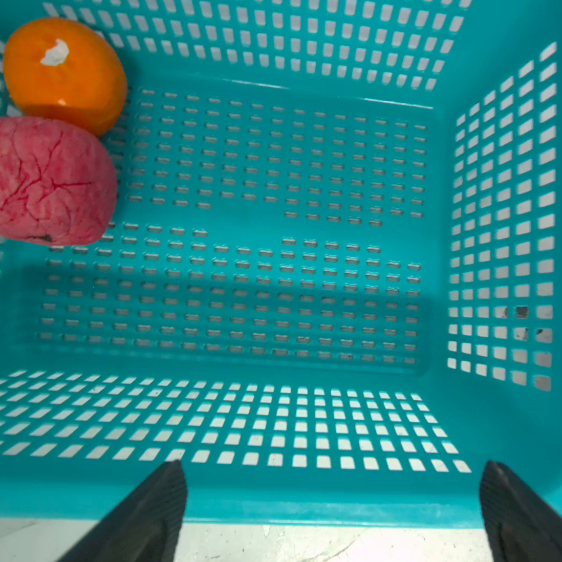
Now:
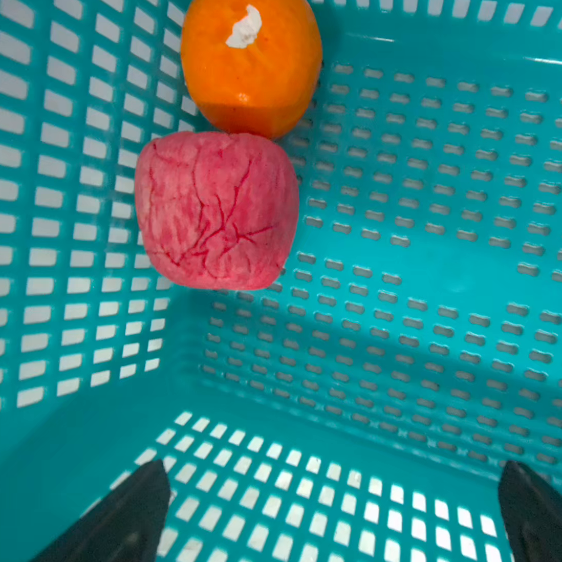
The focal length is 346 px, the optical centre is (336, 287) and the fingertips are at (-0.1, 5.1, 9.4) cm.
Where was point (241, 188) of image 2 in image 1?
[54, 150]
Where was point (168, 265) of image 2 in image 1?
out of view
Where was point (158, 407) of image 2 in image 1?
out of view
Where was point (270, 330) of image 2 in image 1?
[104, 289]
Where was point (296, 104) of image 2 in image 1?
[105, 109]
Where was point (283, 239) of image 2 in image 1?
[101, 198]
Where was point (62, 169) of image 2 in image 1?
out of view
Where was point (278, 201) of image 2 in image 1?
[90, 165]
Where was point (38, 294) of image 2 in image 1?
out of view
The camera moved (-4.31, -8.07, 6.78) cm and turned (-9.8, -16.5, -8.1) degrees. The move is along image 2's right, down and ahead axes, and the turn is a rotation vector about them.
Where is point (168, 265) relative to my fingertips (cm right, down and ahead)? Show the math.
Match in image 1: out of view, so can't triangulate
Estimated depth ≈ 13.9 cm
Right of the camera = (x − centre x) × depth ÷ focal length = (168 − 336) × 13.9 ÷ 346 = -6.7 cm
Down from the camera = (y − centre y) × depth ÷ focal length = (265 − 287) × 13.9 ÷ 346 = -0.9 cm
Offset = (right, down, depth) − fingertips = (-6.7, -0.9, 13.9) − (-0.1, 5.1, 9.4) = (-6.6, -6.0, 4.5) cm
If I closed now, would that point be between the fingertips? no
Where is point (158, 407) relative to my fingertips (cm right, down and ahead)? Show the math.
Match in image 1: out of view, so can't triangulate
Estimated depth ≈ 18.6 cm
Right of the camera ≈ -9.6 cm
Down from the camera ≈ 6.0 cm
Offset = (right, down, depth) − fingertips = (-9.6, 6.0, 18.6) − (-0.1, 5.1, 9.4) = (-9.5, 0.9, 9.2) cm
If I closed now, would that point be between the fingertips? no
